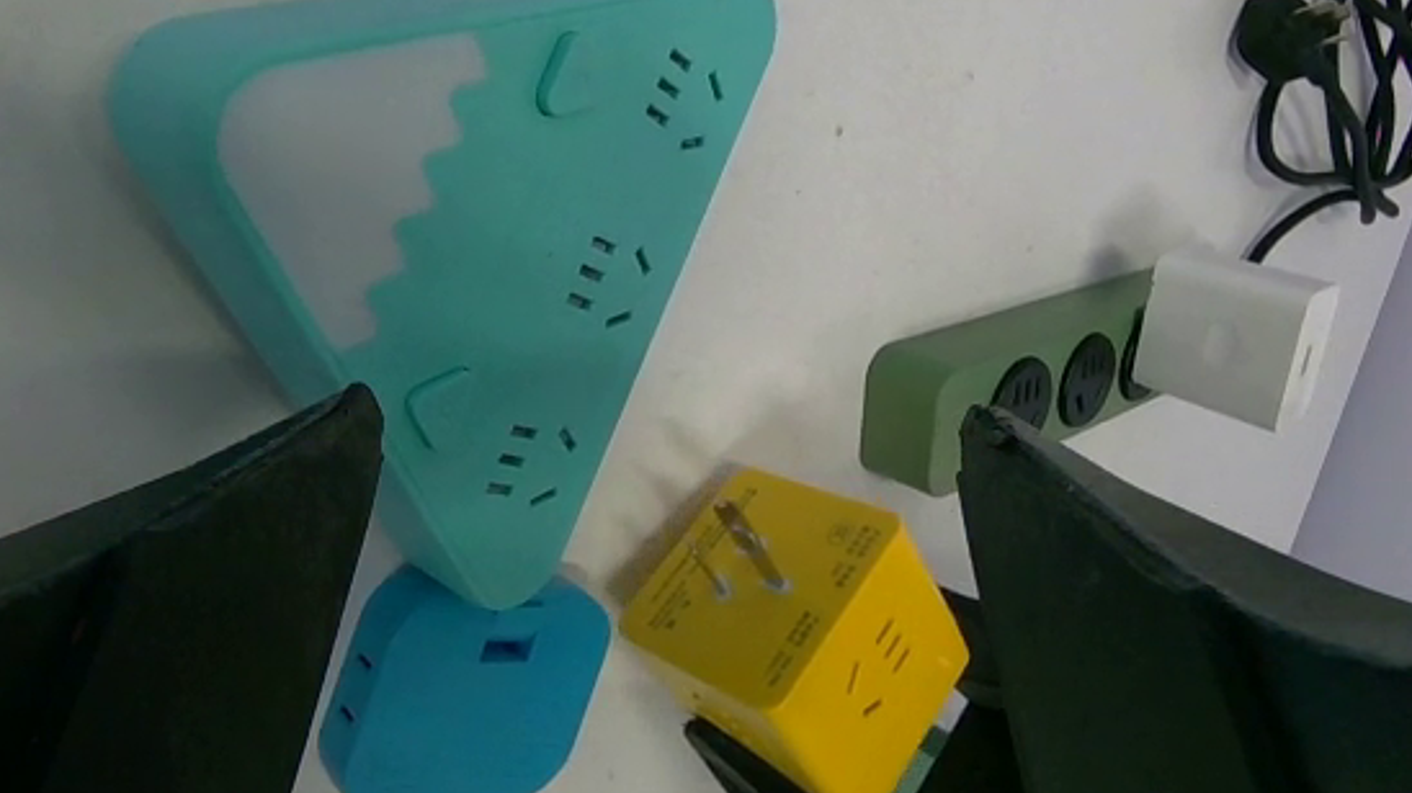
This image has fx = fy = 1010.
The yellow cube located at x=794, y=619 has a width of 81 millimetres.
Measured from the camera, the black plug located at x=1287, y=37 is 437 millimetres away.
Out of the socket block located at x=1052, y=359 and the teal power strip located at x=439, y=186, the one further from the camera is the socket block.
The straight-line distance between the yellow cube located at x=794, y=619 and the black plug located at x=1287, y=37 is 359 millimetres.
